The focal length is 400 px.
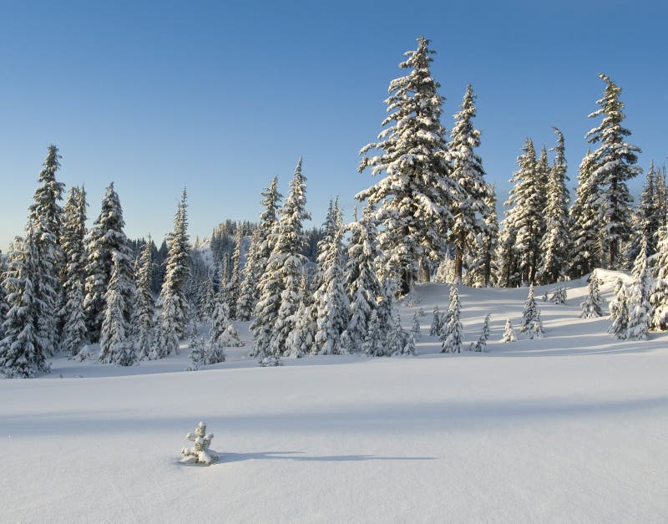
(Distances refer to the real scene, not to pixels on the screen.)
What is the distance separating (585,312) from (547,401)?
15333 mm

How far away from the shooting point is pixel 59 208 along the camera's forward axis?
31953 millimetres

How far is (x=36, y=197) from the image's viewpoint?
1230 inches

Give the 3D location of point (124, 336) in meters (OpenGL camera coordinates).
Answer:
(-13.72, -4.87, -26.17)

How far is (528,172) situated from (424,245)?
20.9 meters

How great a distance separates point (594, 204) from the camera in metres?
31.6

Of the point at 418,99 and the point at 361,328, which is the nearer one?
the point at 361,328

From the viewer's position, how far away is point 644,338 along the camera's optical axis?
12883 mm

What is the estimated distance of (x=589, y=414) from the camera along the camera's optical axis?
5305mm

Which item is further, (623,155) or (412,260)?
(623,155)

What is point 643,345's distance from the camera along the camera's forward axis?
11.8 meters

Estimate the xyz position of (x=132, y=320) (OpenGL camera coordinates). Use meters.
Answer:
(-17.04, -4.94, -33.72)

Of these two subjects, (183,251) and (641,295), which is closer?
(641,295)

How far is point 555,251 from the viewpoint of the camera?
4034 cm

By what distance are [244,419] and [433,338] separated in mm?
14691

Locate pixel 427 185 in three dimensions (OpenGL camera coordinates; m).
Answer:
(5.99, 4.90, -25.44)

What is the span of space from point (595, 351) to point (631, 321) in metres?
2.43

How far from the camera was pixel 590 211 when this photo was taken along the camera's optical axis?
36719mm

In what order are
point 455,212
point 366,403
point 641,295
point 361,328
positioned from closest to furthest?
1. point 366,403
2. point 641,295
3. point 361,328
4. point 455,212

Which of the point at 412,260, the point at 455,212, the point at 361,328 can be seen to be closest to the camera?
the point at 361,328

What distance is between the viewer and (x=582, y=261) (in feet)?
131

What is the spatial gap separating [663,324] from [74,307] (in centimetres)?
3555

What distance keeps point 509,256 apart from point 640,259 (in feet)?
108
